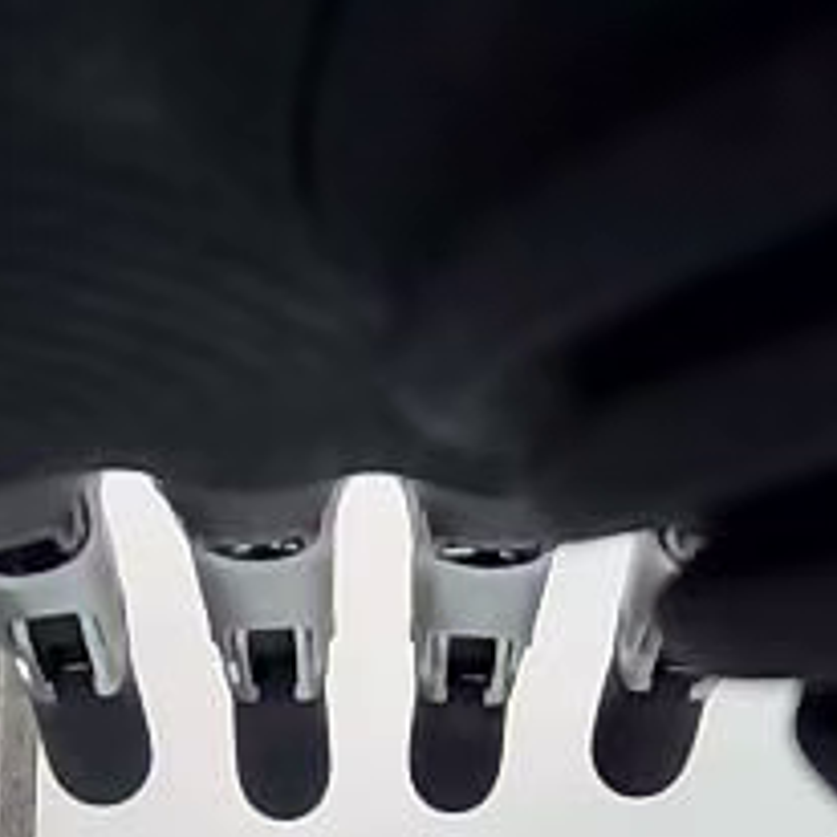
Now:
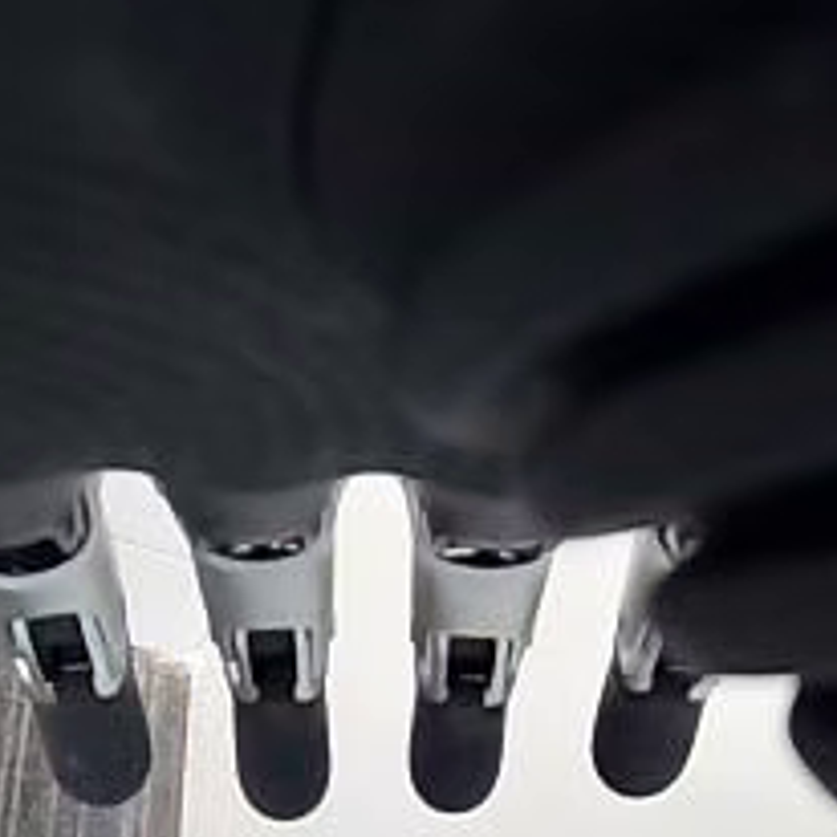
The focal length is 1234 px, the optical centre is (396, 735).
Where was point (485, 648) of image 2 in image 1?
on the gripper
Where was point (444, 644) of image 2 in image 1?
on the gripper
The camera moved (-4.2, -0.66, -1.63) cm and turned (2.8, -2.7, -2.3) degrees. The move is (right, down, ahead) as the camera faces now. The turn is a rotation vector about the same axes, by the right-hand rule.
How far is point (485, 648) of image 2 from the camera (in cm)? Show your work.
Match in image 1: it moves with the camera, so can't triangulate
Depth ≈ 14.5 cm
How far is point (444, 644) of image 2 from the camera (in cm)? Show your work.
Match in image 1: it moves with the camera, so can't triangulate
Depth ≈ 14.6 cm
